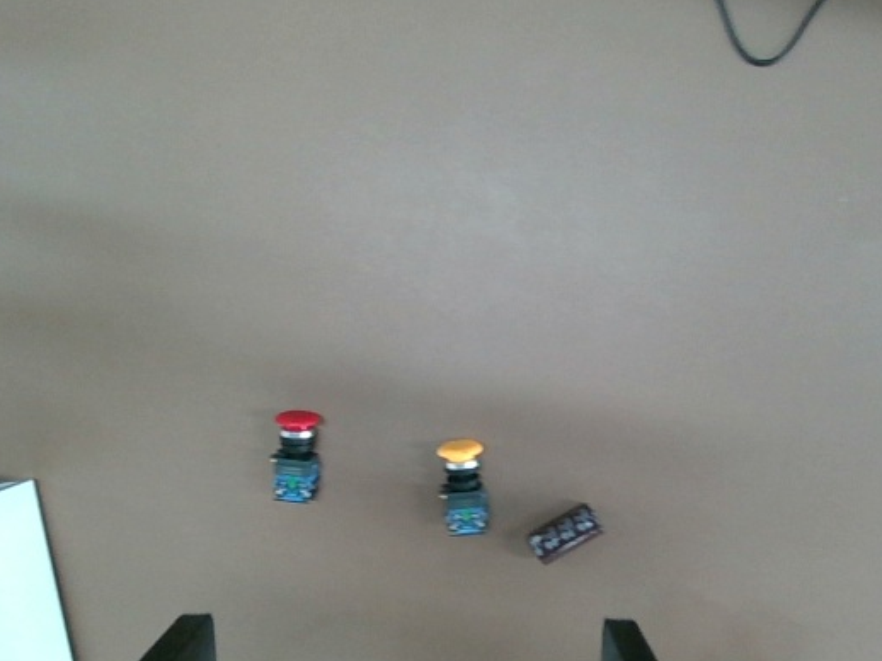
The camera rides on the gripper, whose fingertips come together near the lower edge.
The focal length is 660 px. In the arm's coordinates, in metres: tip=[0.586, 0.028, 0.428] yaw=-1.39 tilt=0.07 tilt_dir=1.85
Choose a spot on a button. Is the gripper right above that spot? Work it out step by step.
Button: pixel (298, 459)
Going straight down, the gripper lands at: (476, 403)
Offset right in the image ≈ -0.157 m
Offset up in the image ≈ -0.046 m
Image right, in the arm's axes = (cos(yaw), sin(yaw)) = (cos(-1.39), sin(-1.39)) = (0.180, -0.984)
Image up, in the arm's axes = (-sin(yaw), cos(yaw)) = (0.984, 0.180)
Move = offset right × image right + offset up × image up = -0.157 × (0.180, -0.984) + (-0.046) × (0.984, 0.180) = (-0.074, 0.146) m
New position = tip + move = (0.586, 0.028) + (-0.074, 0.146) = (0.512, 0.174) m
Length of the move = √((-0.074)² + 0.146²) = 0.164 m
Lined up (within 0.02 m)? 0.164 ≥ 0.02, so no
